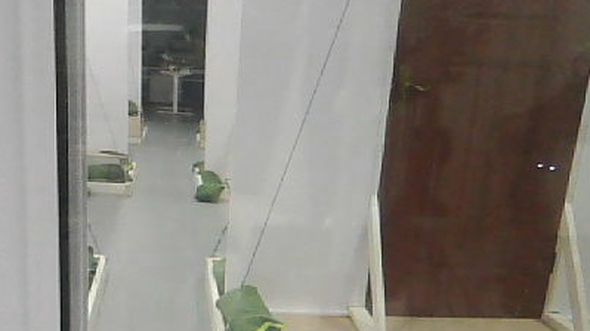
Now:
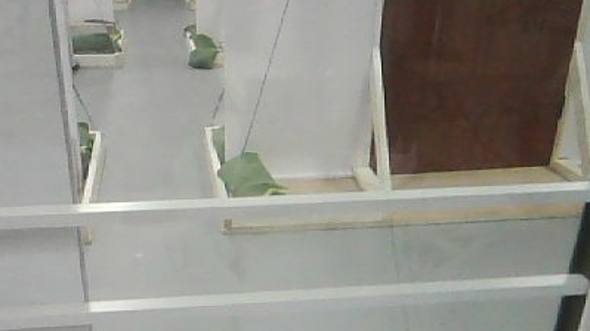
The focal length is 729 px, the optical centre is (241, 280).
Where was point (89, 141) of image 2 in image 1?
[93, 264]
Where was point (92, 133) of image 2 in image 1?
[97, 257]
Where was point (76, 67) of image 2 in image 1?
[87, 193]
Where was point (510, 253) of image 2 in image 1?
out of view
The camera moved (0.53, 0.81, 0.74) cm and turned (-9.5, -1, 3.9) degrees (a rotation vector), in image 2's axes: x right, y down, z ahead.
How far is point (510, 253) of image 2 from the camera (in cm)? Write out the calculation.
Same point in image 1: out of view, so can't triangulate
Depth by eye: about 46.6 cm
